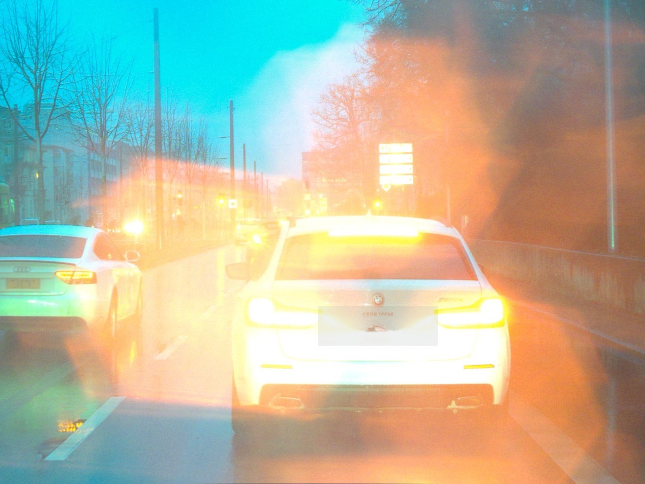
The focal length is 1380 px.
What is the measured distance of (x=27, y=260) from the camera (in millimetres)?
14708

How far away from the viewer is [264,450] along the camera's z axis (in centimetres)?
808

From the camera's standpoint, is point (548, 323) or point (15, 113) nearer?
point (548, 323)

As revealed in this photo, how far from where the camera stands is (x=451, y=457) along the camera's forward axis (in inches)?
320

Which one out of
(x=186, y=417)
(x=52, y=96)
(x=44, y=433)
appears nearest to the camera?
(x=186, y=417)

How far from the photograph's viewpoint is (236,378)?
26.9 feet

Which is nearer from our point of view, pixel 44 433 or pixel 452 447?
pixel 452 447

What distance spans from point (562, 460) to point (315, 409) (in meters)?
1.47

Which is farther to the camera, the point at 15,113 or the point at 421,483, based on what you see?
the point at 15,113

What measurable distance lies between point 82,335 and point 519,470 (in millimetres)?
7805

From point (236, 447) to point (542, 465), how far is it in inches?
70.5

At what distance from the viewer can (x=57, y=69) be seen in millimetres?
31558

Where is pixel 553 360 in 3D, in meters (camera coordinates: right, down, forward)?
(1.36, 0.69, 8.15)

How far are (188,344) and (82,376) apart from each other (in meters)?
6.84

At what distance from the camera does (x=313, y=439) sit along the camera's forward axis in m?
8.08

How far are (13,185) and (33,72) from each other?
16.9 metres

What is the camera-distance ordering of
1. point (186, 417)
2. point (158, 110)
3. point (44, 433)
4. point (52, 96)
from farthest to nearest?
point (158, 110), point (52, 96), point (44, 433), point (186, 417)

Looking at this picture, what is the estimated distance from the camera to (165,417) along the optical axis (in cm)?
804

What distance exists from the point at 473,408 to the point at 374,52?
65949 mm

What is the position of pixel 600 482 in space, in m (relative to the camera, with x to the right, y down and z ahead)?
(1.60, 1.37, 7.95)

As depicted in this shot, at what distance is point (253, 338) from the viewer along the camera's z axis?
8.30 metres

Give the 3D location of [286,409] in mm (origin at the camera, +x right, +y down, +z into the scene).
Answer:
(-214, 981, 8159)

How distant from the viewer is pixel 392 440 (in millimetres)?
8131
